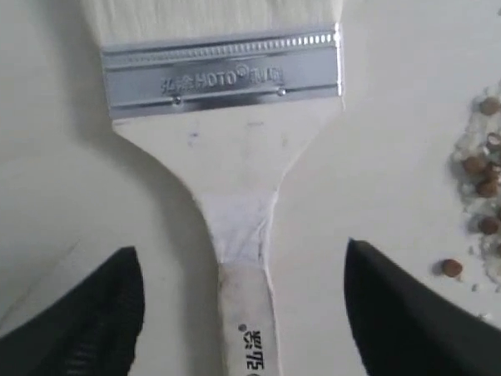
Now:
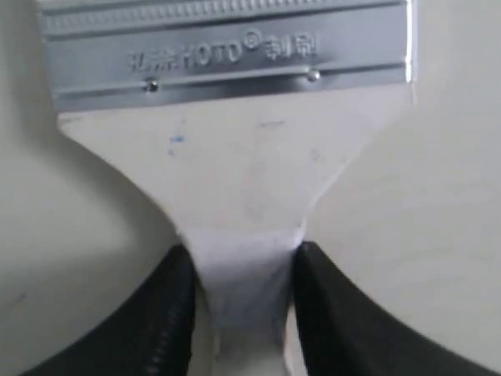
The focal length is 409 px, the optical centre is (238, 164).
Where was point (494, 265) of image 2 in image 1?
[399, 214]
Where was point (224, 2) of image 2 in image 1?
[224, 47]
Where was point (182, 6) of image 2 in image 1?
[197, 50]
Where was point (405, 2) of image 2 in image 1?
[335, 47]
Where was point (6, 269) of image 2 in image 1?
[67, 230]
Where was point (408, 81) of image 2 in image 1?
[339, 94]
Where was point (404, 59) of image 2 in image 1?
[336, 82]
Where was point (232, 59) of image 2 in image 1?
[230, 82]
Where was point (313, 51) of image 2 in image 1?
[280, 77]
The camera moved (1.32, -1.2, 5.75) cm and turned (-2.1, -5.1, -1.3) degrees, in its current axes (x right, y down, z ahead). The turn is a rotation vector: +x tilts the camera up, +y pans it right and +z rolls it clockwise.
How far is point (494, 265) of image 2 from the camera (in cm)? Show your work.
Match in image 1: (399, 214)
Lens distortion: small
Without the rotation = (399, 214) rotated by (2.1, 5.1, 1.3) degrees = (441, 205)
Shift in y = 205 - 265 = -60 px
Pixels from centre = 205 - 164 = 41 px
Depth = (focal length * move down - pixels from centre * move ahead) / shift = (409 * (-1.2) - 41 * 5.75) / (-60) = (-490.8 - 235.75) / (-60) = -726.55 / (-60) = 12.1 cm
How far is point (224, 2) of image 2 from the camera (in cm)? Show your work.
Match in image 1: (224, 47)
Lens distortion: small
Without the rotation = (224, 47) rotated by (2.1, 5.1, 1.3) degrees = (263, 31)
Shift in x = 263 - 224 = 39 px
Pixels from centre = 263 - 238 = 25 px
Depth = (focal length * move right - pixels from centre * move ahead) / shift = (409 * 1.32 - 25 * 5.75) / 39 = (539.88 - 143.75) / 39 = 396.13 / 39 = 10.2 cm
